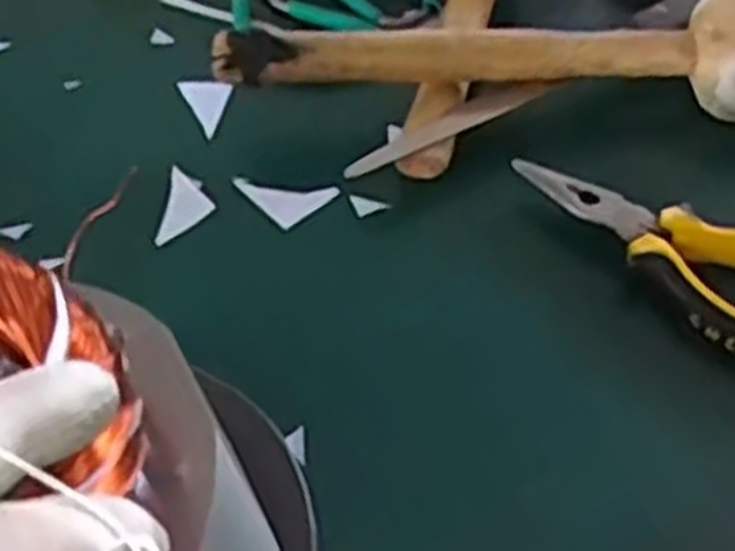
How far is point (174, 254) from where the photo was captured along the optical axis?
1.625 feet

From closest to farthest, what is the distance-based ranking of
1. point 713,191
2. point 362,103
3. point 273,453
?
point 273,453 < point 713,191 < point 362,103

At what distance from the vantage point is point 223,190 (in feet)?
1.68

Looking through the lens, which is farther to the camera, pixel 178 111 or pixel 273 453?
pixel 178 111

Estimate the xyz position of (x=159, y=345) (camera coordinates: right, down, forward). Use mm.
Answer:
(-59, 20, 301)

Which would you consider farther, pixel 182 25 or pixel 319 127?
pixel 182 25

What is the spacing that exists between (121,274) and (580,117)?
0.755ft

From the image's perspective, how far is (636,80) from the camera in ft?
1.64

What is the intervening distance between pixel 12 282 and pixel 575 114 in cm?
31.1

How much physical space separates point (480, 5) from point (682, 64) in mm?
118

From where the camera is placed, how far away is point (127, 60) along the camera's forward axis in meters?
0.60

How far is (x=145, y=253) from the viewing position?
497 mm

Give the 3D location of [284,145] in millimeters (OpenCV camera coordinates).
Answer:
(-41, -65, 528)

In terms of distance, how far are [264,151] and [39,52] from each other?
6.86 inches

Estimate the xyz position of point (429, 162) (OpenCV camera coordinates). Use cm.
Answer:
(2.9, -5.3, 49.1)

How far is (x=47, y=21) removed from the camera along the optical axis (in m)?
0.63

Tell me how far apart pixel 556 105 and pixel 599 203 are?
80 millimetres

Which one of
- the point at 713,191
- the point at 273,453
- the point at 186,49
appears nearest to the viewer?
the point at 273,453

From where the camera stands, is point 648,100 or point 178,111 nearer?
point 648,100

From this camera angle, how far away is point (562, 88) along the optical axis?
1.671ft

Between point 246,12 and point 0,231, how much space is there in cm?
18.5

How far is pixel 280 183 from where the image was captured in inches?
20.19

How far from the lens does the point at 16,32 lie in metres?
0.63
